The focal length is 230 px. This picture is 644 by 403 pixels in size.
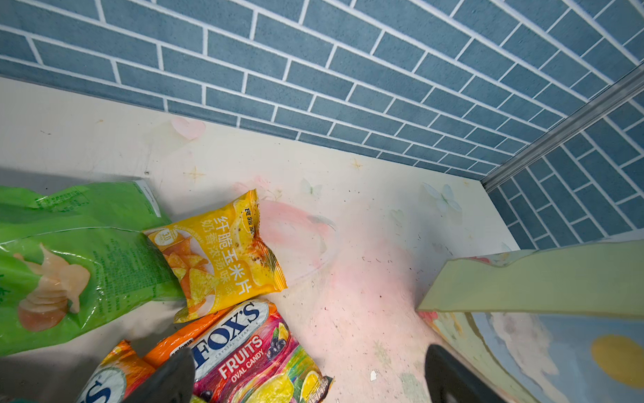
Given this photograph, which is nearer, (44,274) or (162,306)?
(44,274)

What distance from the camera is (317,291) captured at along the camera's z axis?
32.7 cm

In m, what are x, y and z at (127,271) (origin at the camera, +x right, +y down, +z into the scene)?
(-0.168, 0.057, 0.189)

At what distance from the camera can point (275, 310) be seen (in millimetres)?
249

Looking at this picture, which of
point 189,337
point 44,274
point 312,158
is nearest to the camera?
point 44,274

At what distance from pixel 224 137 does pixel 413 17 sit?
33.5 centimetres

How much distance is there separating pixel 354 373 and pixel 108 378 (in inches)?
10.04

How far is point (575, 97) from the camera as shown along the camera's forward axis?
1.875 feet

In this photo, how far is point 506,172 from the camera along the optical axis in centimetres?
72.0

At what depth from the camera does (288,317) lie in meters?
0.292

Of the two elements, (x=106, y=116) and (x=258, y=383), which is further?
(x=106, y=116)

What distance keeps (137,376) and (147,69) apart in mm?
373

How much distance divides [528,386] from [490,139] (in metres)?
0.538

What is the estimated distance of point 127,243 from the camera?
7.98 inches

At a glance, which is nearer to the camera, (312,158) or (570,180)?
(312,158)

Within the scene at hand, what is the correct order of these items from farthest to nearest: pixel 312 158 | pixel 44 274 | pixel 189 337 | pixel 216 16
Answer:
pixel 312 158
pixel 216 16
pixel 189 337
pixel 44 274

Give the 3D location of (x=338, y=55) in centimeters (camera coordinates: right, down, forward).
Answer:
(2.3, -21.0, 38.5)

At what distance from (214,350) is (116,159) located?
270 millimetres

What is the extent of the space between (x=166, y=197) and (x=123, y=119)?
5.44 inches

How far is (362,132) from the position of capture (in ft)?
1.705

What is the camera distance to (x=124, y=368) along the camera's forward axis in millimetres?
172

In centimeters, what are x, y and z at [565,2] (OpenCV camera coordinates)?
(36.6, -27.8, 40.5)

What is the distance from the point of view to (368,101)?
0.460 m
